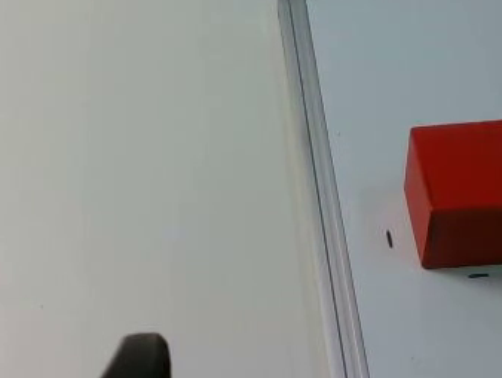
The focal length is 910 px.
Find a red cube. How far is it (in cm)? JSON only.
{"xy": [471, 189], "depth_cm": 41.0}
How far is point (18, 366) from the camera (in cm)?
42.9
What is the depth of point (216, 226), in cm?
47.6
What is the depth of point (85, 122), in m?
0.532
